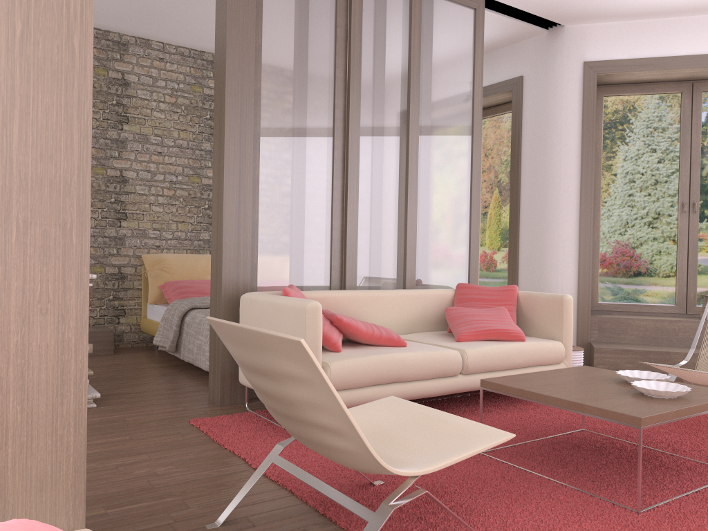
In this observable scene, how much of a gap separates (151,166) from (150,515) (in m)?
4.85

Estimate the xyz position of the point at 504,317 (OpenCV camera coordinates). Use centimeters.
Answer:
(107, 37, 436)

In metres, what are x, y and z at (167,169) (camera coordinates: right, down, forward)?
(-2.01, -1.03, 6.60)

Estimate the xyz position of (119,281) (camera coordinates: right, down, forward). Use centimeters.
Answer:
(-242, 16, 634)

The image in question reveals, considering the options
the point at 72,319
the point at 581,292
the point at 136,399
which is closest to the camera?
the point at 72,319

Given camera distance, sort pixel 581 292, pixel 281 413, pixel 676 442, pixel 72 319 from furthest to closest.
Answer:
pixel 581 292 → pixel 676 442 → pixel 281 413 → pixel 72 319

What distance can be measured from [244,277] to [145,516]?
196cm

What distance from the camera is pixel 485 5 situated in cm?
551

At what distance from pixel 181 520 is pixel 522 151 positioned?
5.10m

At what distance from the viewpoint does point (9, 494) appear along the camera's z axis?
916mm

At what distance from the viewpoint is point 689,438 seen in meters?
3.41

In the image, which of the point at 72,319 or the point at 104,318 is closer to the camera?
the point at 72,319

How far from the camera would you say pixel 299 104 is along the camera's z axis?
4385 mm

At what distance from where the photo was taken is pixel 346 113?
15.3 ft

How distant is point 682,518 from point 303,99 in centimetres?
339

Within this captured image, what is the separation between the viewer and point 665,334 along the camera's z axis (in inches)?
222

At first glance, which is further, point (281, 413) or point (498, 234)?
point (498, 234)

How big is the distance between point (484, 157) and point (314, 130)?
10.7 ft

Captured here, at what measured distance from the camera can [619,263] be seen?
607cm

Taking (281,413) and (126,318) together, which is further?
(126,318)

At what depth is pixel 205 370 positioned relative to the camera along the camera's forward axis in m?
4.76

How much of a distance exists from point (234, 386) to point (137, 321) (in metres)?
2.86

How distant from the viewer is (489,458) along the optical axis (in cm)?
300
